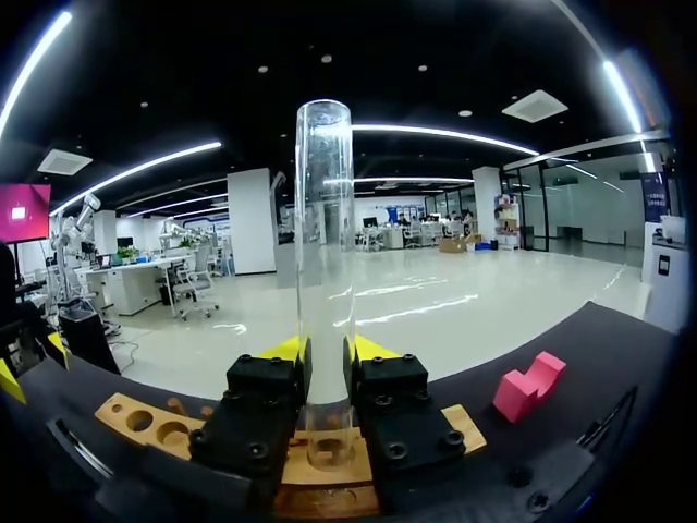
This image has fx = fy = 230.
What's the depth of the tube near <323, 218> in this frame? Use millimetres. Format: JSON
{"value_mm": 90}
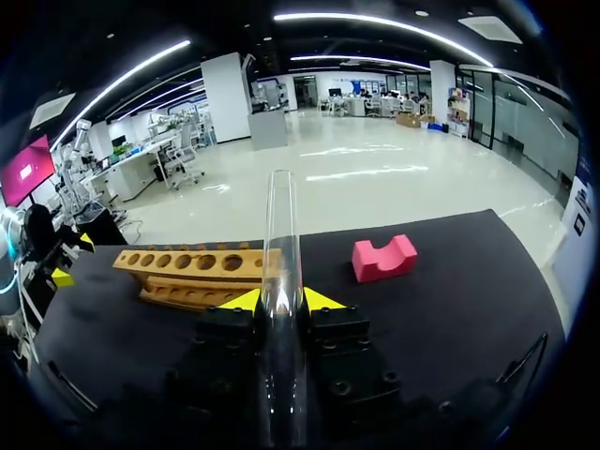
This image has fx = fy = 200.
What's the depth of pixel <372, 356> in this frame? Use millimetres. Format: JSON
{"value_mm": 61}
